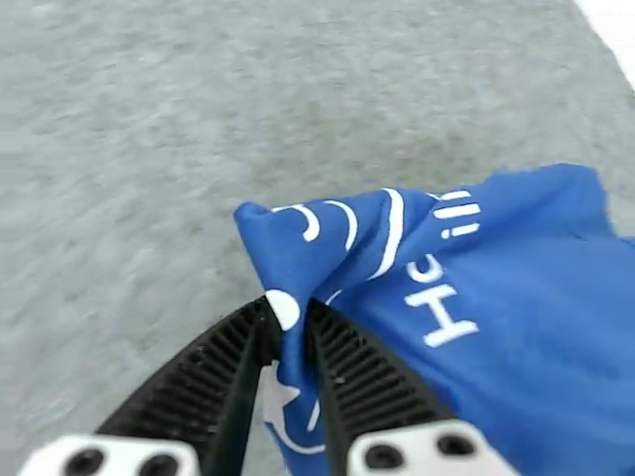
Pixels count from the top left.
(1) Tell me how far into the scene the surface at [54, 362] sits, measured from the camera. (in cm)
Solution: The depth is 25.3 centimetres.
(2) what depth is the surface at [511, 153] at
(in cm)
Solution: 36.3 centimetres.
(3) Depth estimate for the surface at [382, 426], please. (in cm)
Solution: Its depth is about 8.2 centimetres.
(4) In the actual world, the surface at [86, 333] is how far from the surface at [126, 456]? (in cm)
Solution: Around 21.7 centimetres, point to point.
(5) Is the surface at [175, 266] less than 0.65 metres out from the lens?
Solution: yes
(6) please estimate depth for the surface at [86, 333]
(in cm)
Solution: Approximately 26.1 centimetres.
